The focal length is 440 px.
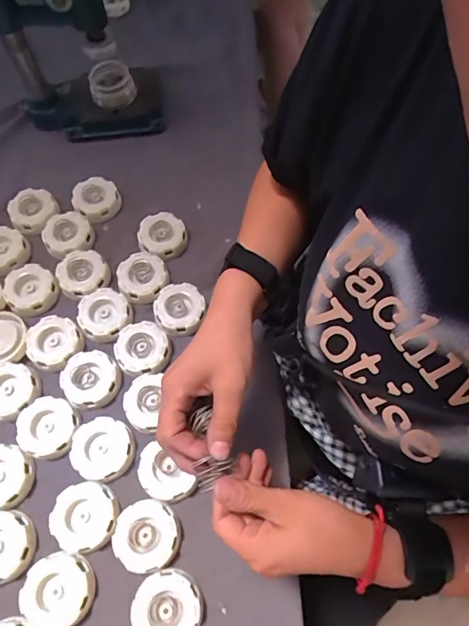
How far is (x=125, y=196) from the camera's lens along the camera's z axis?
611mm

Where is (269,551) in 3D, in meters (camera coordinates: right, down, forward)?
(0.024, 0.165, 0.305)

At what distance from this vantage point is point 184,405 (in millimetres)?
331

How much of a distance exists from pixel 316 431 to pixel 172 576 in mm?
200

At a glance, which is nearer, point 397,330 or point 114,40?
point 397,330

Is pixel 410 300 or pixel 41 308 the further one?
pixel 41 308

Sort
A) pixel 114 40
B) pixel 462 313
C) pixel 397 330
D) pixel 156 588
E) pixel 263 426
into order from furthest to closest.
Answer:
pixel 114 40, pixel 263 426, pixel 156 588, pixel 397 330, pixel 462 313

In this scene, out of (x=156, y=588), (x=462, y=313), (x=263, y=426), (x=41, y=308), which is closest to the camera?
(x=462, y=313)

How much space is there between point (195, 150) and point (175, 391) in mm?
480

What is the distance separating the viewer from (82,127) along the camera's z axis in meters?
0.65

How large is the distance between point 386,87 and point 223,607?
444mm

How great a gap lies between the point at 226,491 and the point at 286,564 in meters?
0.06

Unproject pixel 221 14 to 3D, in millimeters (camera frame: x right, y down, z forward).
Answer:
(-27, -610, 902)

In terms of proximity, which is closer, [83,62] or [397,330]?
[397,330]

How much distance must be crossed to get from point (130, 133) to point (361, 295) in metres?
0.51

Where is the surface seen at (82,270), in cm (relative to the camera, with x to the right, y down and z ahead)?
(-18.9, -5.2, 54.7)

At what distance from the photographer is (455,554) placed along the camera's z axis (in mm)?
306

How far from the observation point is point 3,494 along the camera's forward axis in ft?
1.44

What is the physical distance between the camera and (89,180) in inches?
23.73

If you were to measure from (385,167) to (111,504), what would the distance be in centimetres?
38.7

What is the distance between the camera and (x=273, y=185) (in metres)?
0.42

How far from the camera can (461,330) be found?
25.3 centimetres

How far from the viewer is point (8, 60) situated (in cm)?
60.4
